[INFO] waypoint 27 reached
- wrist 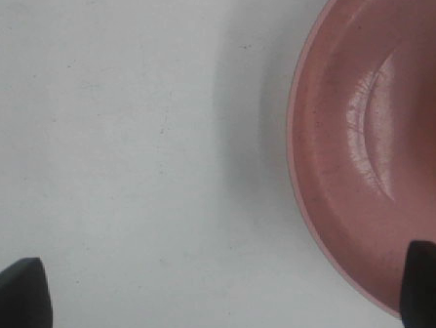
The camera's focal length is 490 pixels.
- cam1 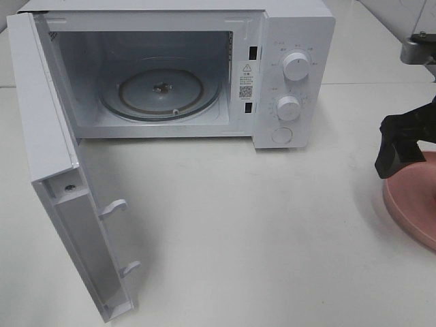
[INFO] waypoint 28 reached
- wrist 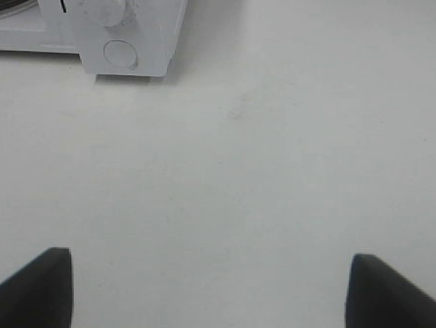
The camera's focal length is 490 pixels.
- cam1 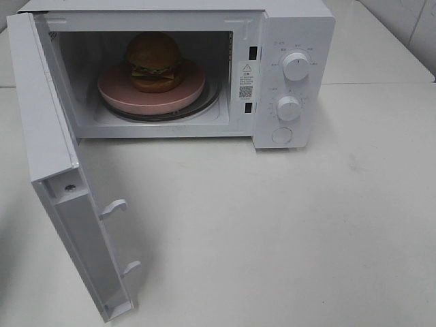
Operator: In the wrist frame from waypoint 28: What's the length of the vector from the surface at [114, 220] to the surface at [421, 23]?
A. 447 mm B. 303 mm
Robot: A
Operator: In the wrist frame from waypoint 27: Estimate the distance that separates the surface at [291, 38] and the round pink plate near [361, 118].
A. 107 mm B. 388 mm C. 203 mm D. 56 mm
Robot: D
